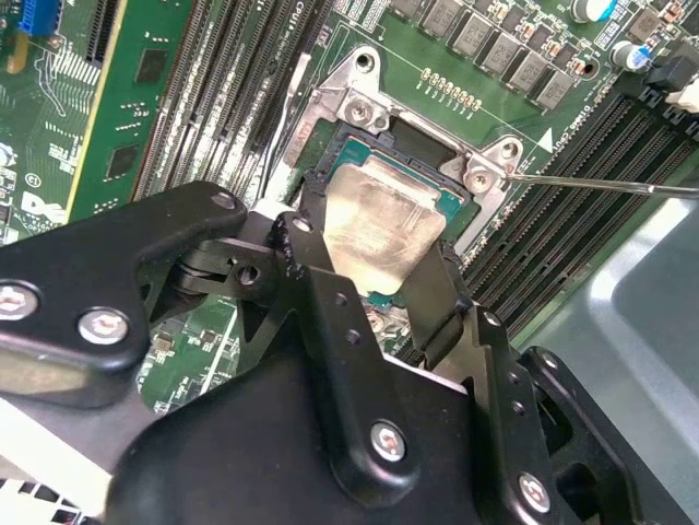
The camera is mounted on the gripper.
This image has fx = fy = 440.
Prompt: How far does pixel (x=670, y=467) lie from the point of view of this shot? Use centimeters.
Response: 12 cm or so.

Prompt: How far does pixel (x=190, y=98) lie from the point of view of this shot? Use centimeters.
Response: 13 cm or so.

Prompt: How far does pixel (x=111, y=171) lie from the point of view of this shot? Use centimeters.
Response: 13 cm or so.

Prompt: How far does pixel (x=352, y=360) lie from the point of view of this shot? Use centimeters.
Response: 7 cm or so.

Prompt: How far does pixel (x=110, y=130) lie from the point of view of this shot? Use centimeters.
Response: 11 cm or so.

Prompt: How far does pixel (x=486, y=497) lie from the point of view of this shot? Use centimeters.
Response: 7 cm or so.

